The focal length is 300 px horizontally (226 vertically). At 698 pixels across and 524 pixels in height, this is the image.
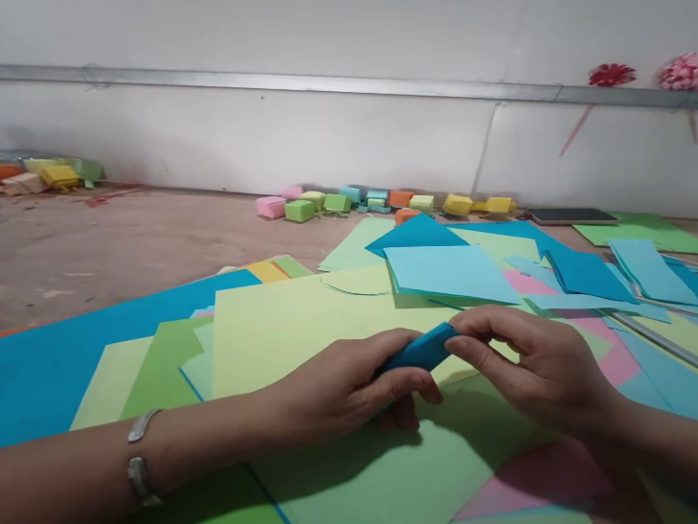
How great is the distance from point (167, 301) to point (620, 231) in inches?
28.79

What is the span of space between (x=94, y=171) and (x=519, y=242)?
92.1 centimetres

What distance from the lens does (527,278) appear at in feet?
1.258

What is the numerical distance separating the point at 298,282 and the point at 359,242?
0.143 m

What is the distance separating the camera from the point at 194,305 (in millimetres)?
357

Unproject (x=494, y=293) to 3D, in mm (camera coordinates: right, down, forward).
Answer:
(174, 49, 355)

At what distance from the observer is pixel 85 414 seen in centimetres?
26.0

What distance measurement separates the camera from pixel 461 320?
0.210m

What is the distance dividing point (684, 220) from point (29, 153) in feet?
4.981

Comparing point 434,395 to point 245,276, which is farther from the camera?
point 245,276

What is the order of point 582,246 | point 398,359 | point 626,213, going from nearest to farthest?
point 398,359
point 582,246
point 626,213

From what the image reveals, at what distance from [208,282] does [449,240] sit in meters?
0.341

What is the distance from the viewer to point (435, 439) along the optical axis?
226 mm

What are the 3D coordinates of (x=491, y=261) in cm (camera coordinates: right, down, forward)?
(20.4, -0.2, 41.9)

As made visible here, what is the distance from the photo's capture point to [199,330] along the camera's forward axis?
1.065 ft

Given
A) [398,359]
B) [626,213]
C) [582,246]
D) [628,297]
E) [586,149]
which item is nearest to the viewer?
[398,359]

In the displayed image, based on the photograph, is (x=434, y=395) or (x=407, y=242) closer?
(x=434, y=395)

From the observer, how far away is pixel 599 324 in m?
0.315

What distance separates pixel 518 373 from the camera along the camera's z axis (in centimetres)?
18.3

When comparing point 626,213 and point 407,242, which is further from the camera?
point 626,213

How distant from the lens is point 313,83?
1.624ft

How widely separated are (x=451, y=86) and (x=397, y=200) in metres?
0.265

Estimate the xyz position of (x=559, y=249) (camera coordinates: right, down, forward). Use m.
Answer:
(0.336, -0.026, 0.455)
